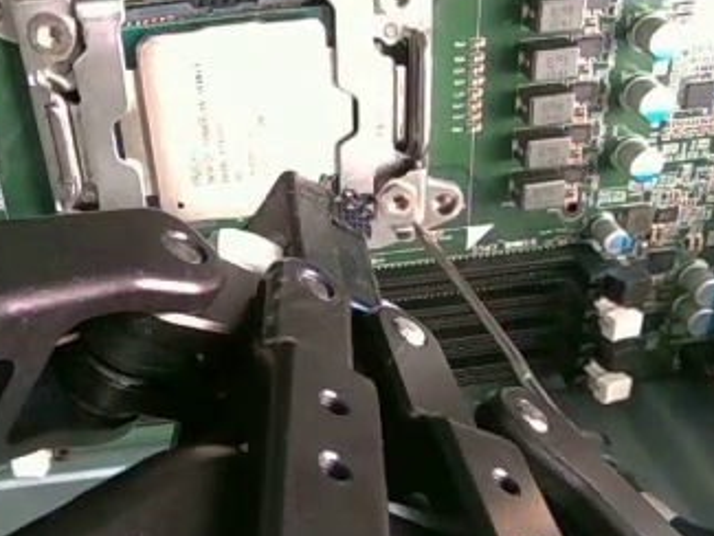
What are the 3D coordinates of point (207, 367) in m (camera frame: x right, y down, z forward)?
(-0.019, 0.013, 0.111)

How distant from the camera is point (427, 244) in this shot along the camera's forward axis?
0.206 m

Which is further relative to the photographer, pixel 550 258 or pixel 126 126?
pixel 550 258

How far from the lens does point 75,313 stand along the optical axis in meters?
0.095

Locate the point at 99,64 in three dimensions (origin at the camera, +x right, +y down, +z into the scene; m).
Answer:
(-0.051, -0.041, 0.169)

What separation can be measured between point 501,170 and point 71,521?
0.155 m

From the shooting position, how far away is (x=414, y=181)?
0.200m

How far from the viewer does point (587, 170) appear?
213 mm

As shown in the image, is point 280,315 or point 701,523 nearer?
point 280,315

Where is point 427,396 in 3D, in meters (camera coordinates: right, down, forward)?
(0.009, 0.016, 0.111)

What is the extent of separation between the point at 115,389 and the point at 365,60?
9.9 centimetres

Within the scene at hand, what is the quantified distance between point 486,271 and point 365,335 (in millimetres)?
104

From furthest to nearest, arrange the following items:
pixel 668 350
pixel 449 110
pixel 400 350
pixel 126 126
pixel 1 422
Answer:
pixel 668 350 → pixel 449 110 → pixel 126 126 → pixel 400 350 → pixel 1 422

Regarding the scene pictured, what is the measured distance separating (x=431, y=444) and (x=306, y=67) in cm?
10.1

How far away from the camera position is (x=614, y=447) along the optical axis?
0.233 metres

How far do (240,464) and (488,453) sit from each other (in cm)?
2.9

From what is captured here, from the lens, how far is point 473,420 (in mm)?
113

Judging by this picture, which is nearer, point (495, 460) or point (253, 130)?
point (495, 460)

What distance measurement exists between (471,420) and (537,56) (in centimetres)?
10.3

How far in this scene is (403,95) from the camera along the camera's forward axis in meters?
0.189

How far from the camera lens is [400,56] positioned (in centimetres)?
18.7

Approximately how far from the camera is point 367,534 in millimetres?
77

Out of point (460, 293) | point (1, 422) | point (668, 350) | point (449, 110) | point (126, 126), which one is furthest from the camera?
point (668, 350)
